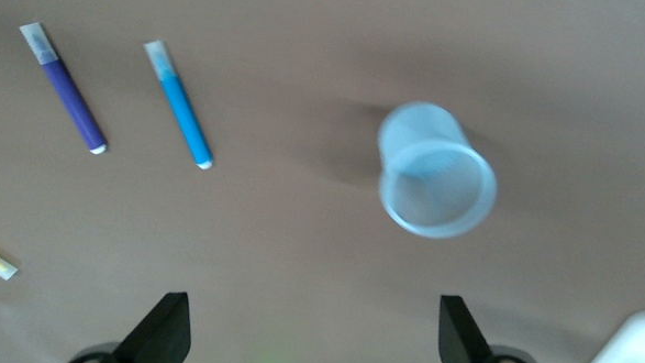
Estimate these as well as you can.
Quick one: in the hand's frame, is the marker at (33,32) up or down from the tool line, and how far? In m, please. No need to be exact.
up by 0.14
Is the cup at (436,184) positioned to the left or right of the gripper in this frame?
right
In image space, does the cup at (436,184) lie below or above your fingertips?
above
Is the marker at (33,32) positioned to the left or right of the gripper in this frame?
left
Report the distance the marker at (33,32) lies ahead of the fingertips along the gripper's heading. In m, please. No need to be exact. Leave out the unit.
0.24
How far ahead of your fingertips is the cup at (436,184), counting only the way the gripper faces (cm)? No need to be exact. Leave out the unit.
27
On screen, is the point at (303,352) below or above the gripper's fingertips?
below
